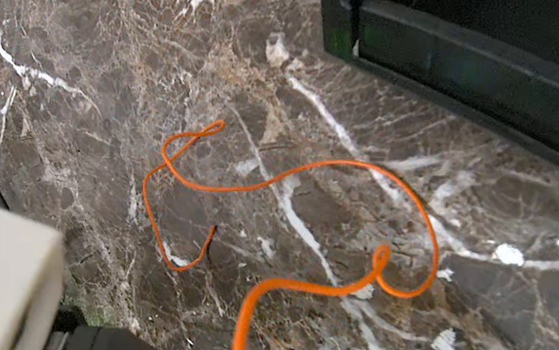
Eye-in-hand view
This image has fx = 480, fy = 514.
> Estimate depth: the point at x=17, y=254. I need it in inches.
3.1
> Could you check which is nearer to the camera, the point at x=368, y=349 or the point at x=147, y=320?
point at x=368, y=349
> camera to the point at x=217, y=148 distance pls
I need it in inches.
10.6
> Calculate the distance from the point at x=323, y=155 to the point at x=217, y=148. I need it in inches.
2.6
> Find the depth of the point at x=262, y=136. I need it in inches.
9.9
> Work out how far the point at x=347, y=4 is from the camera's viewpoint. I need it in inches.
7.1
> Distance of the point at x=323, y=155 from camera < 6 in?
no
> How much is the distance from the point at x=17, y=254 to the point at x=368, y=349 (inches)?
6.6
